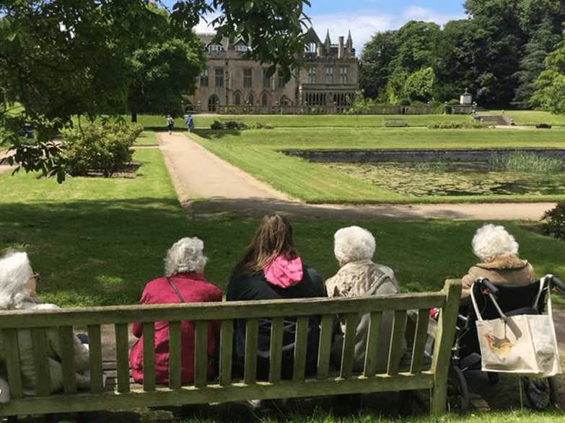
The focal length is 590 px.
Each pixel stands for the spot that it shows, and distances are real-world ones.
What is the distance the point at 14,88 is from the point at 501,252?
30.2 ft

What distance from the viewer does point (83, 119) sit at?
3512 cm

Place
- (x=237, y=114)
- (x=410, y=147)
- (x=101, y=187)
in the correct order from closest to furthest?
1. (x=101, y=187)
2. (x=410, y=147)
3. (x=237, y=114)

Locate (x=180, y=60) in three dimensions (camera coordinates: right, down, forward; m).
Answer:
(-9.03, -13.38, 51.96)

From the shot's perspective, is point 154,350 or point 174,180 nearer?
point 154,350

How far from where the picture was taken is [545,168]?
29790 millimetres

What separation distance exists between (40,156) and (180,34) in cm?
296

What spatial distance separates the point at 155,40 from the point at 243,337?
6692mm

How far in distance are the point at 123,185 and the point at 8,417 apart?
14.5 metres

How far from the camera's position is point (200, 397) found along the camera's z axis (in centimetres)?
358

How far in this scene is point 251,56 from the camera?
20.5 feet

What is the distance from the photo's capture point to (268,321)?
3.75 m

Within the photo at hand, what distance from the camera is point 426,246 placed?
393 inches

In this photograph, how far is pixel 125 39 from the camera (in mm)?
9244

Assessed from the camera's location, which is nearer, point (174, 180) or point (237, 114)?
point (174, 180)

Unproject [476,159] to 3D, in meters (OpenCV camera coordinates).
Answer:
(12.45, -3.34, 38.32)

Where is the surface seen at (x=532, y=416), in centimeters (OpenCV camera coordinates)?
(166, 136, 397)

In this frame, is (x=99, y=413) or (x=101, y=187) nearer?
(x=99, y=413)

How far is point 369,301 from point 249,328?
74cm

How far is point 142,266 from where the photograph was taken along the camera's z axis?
8.01 metres

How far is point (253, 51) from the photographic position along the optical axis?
6.08 m

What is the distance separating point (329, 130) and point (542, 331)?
4577 centimetres

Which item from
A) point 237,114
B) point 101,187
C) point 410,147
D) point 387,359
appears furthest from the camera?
point 237,114
